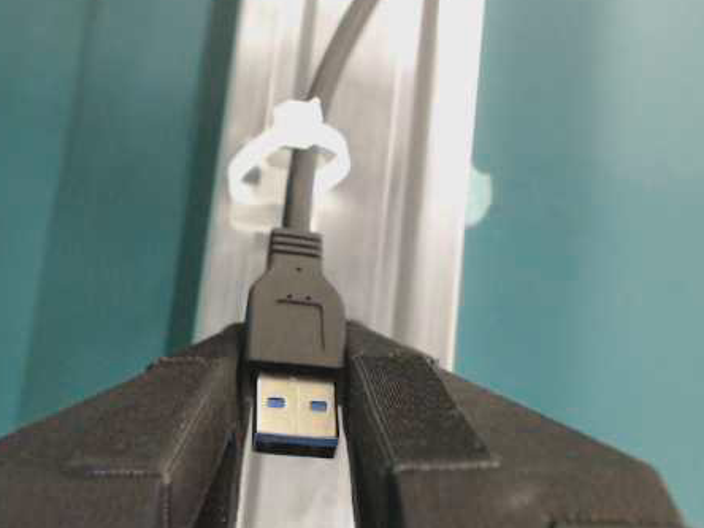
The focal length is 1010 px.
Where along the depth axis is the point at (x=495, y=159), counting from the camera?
27.2 centimetres
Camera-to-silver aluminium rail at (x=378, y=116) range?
25.1 centimetres
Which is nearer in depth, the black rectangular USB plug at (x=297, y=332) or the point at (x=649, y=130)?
the black rectangular USB plug at (x=297, y=332)
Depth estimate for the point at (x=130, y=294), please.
25.3 centimetres
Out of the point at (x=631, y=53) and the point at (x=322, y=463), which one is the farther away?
the point at (x=631, y=53)
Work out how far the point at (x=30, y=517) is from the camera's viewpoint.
8.0 centimetres
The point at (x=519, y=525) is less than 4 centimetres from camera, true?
no
